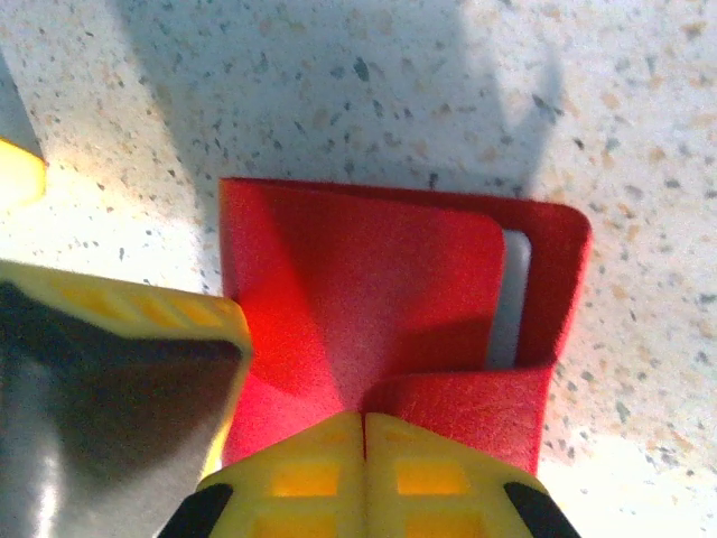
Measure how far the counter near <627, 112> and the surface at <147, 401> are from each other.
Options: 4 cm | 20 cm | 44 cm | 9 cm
9 cm
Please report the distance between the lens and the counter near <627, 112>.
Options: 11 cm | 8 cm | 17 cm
8 cm
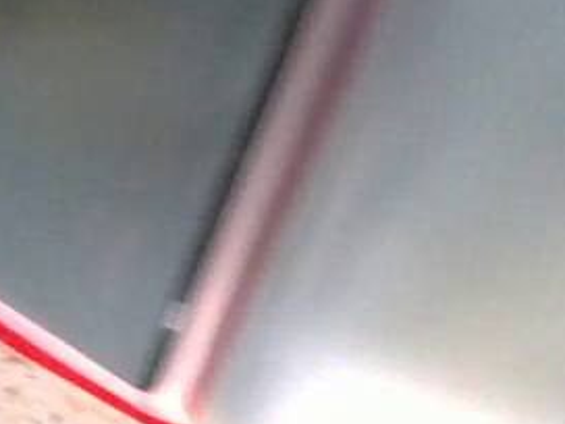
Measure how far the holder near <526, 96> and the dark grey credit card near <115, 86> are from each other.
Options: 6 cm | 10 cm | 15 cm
6 cm
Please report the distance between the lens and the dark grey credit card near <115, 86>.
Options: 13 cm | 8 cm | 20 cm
13 cm
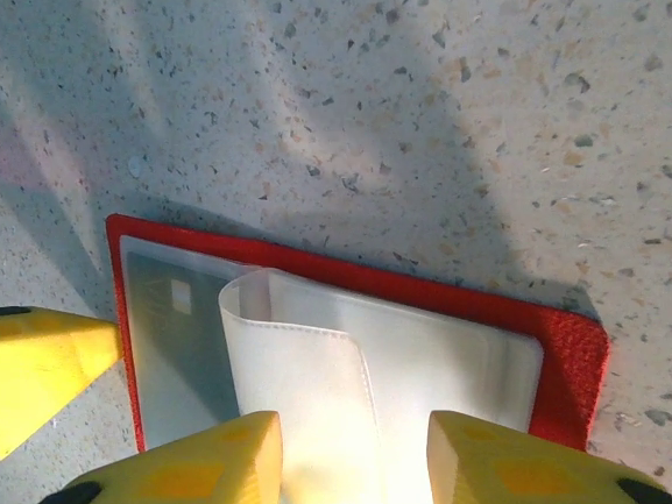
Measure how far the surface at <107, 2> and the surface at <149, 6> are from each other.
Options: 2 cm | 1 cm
2 cm
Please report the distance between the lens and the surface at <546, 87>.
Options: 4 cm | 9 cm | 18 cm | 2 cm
9 cm
